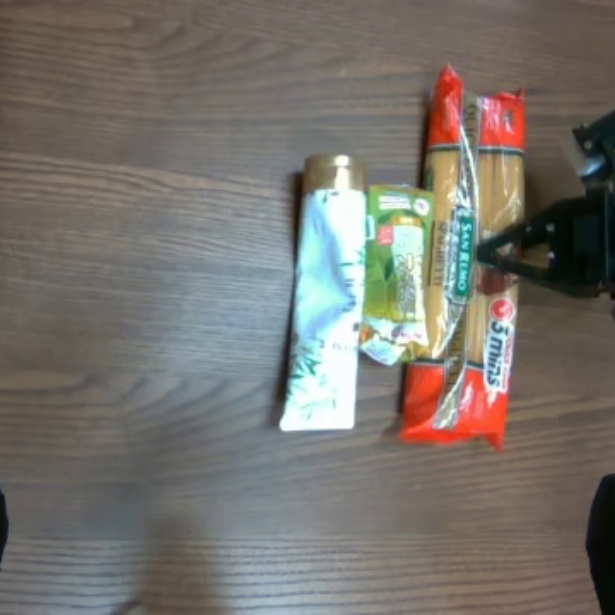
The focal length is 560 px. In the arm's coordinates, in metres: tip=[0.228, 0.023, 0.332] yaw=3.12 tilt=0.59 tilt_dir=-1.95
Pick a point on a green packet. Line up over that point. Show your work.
Green packet: pixel (400, 205)
Going straight down, the gripper lands at: (185, 390)
Offset right in the image ≈ 0.159 m
Offset up in the image ≈ 0.144 m
Image right, in the arm's axes = (cos(yaw), sin(yaw)) = (cos(3.12), sin(3.12)) = (-1.000, 0.022)
Image up, in the arm's axes = (-sin(yaw), cos(yaw)) = (-0.022, -1.000)
Move = offset right * image right + offset up * image up = 0.159 * (-1.000, 0.022) + 0.144 * (-0.022, -1.000) = (-0.162, -0.141) m
Goal = tip + move = (0.228, 0.023) + (-0.162, -0.141) = (0.066, -0.118) m
Distance to move = sqrt((-0.162)^2 + (-0.141)^2) = 0.215 m
Already lined up (within 0.02 m)? 0.215 >= 0.02, so no
